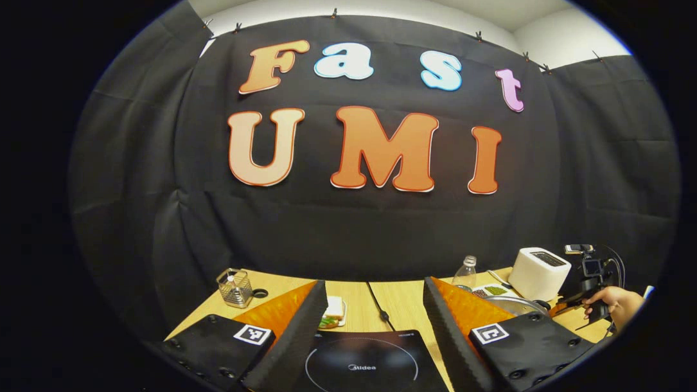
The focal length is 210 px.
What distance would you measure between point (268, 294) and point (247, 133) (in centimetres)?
62.5

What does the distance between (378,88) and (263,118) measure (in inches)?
16.98

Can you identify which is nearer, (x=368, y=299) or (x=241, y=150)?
(x=368, y=299)

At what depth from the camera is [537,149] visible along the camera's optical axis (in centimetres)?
60.6

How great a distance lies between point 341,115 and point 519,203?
828 mm

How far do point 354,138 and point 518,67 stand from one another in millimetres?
995

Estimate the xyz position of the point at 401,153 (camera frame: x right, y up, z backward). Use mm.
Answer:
(173, 158, -649)

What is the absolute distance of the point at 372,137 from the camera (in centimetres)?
64.8

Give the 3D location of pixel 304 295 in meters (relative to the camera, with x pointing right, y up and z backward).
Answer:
(-0.031, -0.075, -0.119)

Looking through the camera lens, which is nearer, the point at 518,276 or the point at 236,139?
the point at 518,276

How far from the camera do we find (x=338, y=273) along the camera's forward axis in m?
0.75

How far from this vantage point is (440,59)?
0.61 metres

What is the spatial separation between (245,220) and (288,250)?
215mm

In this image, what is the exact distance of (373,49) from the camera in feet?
2.02

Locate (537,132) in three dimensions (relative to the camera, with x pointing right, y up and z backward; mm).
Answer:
(858, 330, -594)

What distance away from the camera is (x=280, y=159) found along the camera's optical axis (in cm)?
67.0

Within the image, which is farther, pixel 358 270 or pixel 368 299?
pixel 358 270

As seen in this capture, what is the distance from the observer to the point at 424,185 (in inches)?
26.00

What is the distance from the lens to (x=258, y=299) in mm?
512

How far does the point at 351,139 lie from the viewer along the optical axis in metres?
0.65

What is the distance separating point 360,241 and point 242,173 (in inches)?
20.14
